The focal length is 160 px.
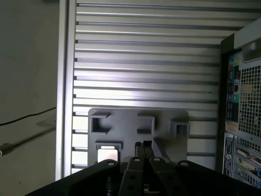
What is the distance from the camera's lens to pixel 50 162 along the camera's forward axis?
119.4 cm

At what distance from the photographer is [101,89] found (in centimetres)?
35.5

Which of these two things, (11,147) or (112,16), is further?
(11,147)

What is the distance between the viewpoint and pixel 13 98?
1.180 m

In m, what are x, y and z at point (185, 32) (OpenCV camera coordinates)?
(0.117, -0.147, 0.347)

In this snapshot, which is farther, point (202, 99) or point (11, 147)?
point (11, 147)

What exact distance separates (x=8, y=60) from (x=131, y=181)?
145.3 centimetres

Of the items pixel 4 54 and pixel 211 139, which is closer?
pixel 211 139

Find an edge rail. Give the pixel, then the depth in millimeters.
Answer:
(66,82), 357 millimeters

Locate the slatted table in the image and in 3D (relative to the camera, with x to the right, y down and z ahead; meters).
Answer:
(143, 61), at (0.026, -0.083, 0.351)

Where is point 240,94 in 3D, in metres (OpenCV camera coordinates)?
(0.200, -0.010, 0.290)

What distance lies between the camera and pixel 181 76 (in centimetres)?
35.0

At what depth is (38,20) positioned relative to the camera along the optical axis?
1.159 m

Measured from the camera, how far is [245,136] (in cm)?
27.7

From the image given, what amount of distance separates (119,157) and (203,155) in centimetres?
18.6

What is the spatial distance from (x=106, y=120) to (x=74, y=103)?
0.082m

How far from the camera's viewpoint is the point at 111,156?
338mm

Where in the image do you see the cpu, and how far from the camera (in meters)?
[107, 155], 0.338 meters

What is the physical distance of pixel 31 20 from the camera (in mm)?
1160

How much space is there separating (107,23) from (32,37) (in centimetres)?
109.1
